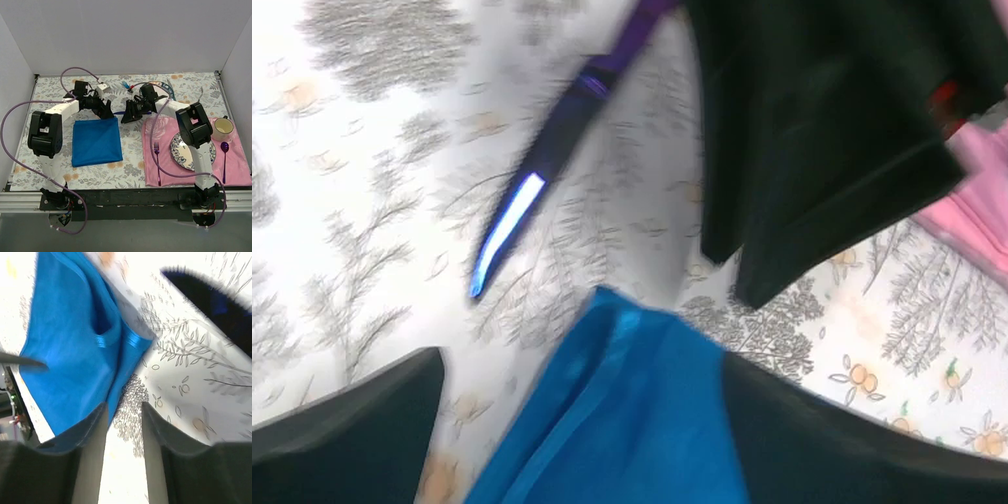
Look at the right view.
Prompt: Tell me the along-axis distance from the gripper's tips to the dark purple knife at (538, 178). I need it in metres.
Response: 0.093

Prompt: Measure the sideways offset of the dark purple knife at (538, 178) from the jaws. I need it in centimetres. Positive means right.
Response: -1.9

